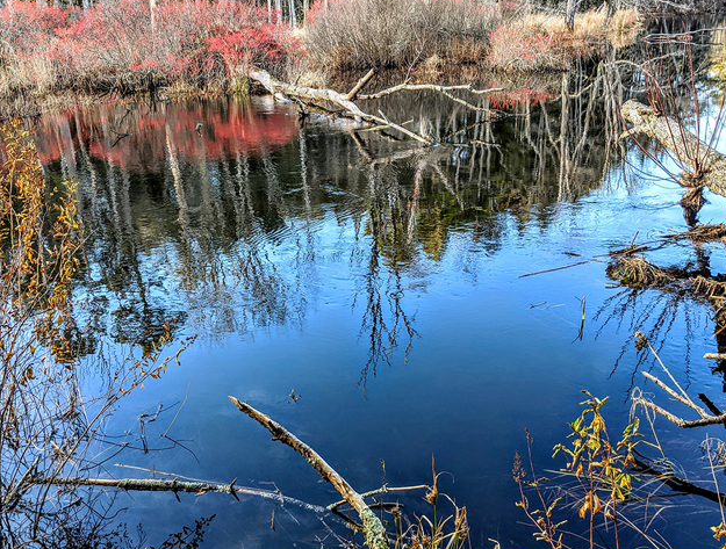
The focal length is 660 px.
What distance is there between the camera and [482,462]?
13.1 ft

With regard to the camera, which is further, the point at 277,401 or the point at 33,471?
the point at 277,401

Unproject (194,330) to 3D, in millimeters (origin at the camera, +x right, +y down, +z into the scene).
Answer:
(-1481, 490, 5747)

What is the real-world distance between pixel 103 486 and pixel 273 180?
280 inches

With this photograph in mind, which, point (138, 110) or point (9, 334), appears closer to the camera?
point (9, 334)

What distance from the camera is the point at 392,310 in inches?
236

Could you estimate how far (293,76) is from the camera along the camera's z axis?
19587 mm

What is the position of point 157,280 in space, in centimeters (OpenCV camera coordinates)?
(-213, 6, 679)

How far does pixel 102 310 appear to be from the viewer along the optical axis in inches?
241

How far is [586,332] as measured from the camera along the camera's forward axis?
18.2 feet

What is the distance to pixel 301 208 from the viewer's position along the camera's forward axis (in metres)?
9.07

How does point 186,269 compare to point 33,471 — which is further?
point 186,269

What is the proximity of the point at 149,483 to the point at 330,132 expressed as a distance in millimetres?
11048

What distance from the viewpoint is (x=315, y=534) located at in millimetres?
3474

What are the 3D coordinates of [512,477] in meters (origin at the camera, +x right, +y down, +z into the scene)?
(0.87, 1.18, 3.87)

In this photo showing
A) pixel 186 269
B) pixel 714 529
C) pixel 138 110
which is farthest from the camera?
pixel 138 110

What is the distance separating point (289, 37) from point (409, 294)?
17.3 m

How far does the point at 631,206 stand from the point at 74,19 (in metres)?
28.2

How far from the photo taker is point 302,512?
3.63 meters

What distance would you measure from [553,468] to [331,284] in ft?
10.5

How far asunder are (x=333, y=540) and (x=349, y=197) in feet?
21.4

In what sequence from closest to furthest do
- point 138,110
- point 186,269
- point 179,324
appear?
1. point 179,324
2. point 186,269
3. point 138,110

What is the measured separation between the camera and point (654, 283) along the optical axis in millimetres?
6361
